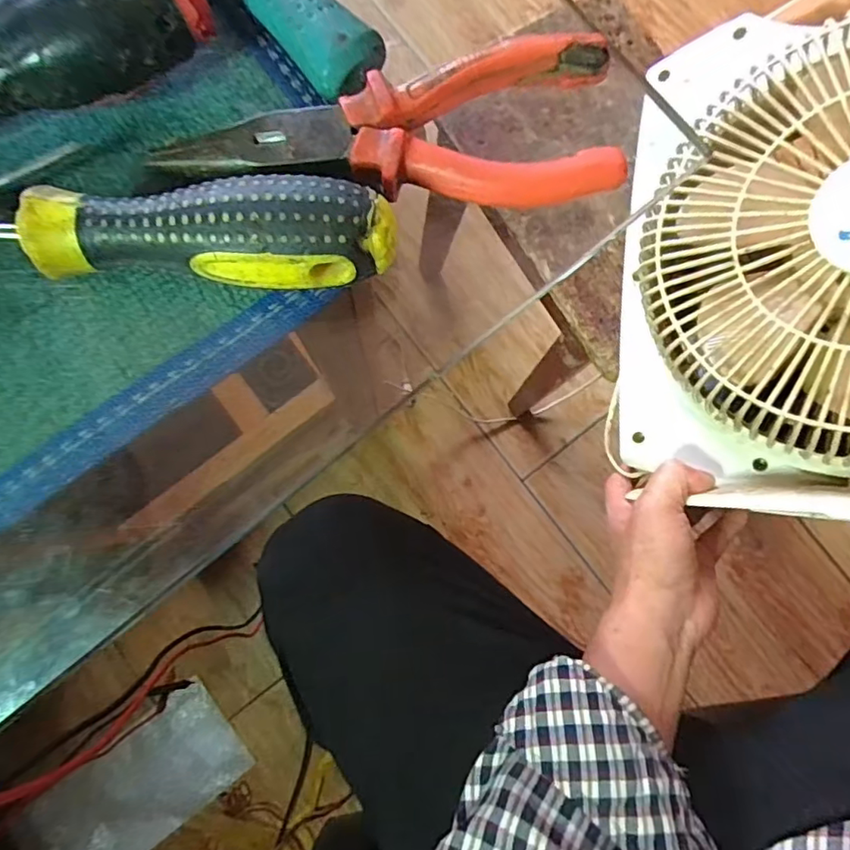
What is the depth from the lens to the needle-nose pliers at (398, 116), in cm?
17.6
